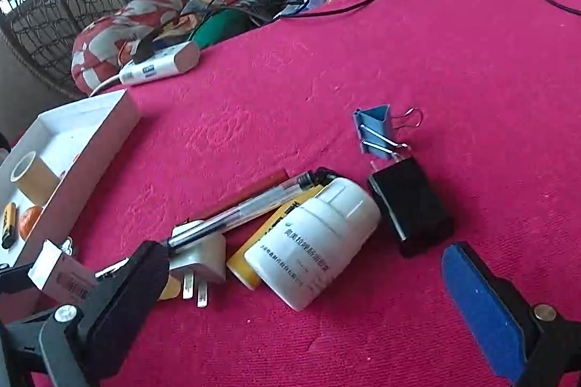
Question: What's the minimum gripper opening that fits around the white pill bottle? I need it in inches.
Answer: around 1.4 in

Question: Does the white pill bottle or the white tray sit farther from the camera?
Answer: the white tray

